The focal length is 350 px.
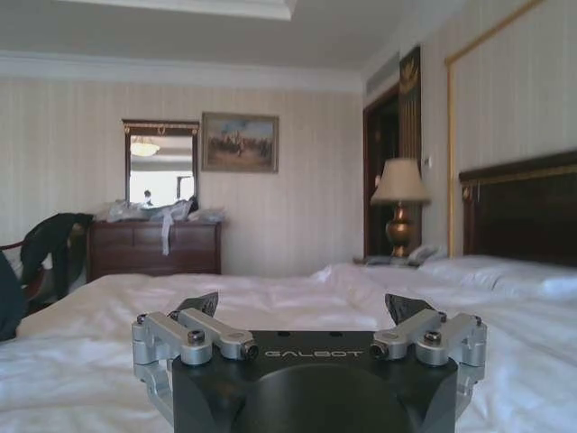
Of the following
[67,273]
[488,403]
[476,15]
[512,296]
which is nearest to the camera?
[488,403]

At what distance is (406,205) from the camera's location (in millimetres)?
2687

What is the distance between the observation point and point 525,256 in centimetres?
175.0

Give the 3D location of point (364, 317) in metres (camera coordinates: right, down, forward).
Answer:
(0.238, 0.290, 1.045)

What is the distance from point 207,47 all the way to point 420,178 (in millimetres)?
2270

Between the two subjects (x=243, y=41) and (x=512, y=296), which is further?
(x=243, y=41)

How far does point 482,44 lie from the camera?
2.098m

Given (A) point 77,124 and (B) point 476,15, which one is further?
(A) point 77,124

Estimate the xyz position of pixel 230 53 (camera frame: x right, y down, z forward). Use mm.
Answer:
(-524, -1614, 3426)

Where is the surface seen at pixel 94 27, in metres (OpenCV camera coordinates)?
(-1.572, -1.589, 2.899)

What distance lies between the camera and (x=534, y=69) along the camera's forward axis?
5.732 ft

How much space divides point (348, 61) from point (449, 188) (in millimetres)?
1946

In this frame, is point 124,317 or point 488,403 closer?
point 488,403

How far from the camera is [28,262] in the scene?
2.693m

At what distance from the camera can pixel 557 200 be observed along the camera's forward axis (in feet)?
5.157

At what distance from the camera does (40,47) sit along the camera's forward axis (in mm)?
3227

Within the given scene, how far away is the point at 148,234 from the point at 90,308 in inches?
81.01

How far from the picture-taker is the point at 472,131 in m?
2.191

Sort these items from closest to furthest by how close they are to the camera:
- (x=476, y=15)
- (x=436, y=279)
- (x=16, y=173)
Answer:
(x=436, y=279) → (x=476, y=15) → (x=16, y=173)

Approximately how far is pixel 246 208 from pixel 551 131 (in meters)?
2.692

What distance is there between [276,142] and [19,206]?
2598mm

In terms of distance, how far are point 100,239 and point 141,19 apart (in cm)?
185.3

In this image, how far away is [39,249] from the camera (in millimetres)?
2682
